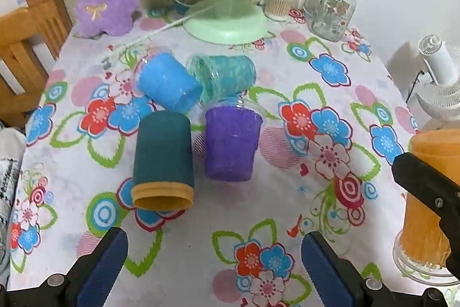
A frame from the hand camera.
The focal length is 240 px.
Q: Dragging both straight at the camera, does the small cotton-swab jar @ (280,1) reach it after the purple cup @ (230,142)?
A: yes
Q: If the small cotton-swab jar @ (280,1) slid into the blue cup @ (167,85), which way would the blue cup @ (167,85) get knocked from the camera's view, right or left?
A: left
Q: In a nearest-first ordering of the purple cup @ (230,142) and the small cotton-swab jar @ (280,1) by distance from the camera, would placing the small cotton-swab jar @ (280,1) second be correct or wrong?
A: correct
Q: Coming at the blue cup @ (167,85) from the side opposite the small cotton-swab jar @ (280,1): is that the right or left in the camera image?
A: left
